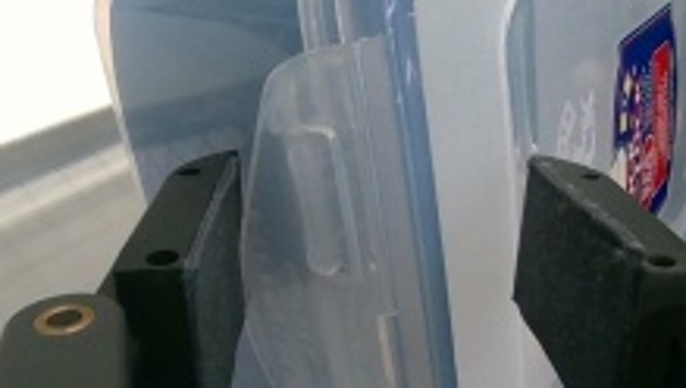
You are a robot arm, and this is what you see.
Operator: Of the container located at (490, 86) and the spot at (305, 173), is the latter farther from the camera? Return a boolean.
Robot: False
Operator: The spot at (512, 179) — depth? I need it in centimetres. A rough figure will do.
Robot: About 14 cm.
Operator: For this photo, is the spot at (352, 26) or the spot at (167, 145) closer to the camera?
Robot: The spot at (352, 26).
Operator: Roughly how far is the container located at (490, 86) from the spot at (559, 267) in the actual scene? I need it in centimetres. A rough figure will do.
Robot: About 4 cm.
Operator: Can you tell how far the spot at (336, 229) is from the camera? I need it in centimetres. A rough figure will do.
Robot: About 11 cm.
